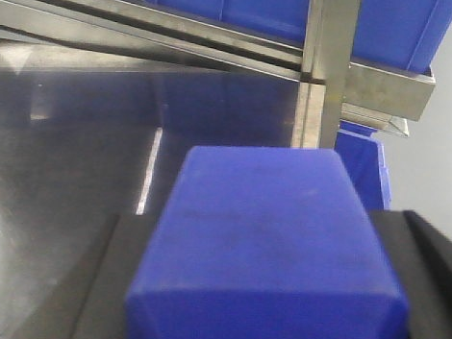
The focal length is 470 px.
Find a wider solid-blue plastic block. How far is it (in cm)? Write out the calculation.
Position in the image: (264, 265)
Opposite edges: (145, 254), (384, 254)
Size in the image = 384 - 145 = 239 px
Actual size: about 3.9 cm
Depth = focal length * actual size / size in the image = 470 * 3.9 / 239 = 7.7 cm
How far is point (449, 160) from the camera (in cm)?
174.7
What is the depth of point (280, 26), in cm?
70.1
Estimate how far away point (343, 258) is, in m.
0.076
